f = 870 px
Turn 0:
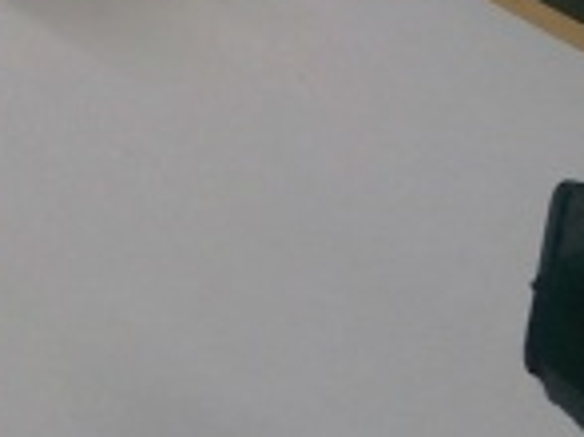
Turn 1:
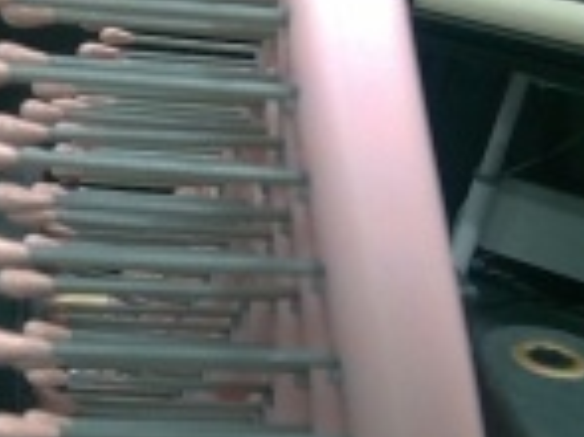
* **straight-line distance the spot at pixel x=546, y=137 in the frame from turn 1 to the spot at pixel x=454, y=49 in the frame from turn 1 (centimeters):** 63
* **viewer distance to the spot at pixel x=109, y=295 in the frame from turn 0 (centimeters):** 20
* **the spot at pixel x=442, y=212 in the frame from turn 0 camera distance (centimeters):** 28
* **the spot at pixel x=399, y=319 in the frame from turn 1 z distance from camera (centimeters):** 7
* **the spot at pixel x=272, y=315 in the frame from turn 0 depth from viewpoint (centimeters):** 22
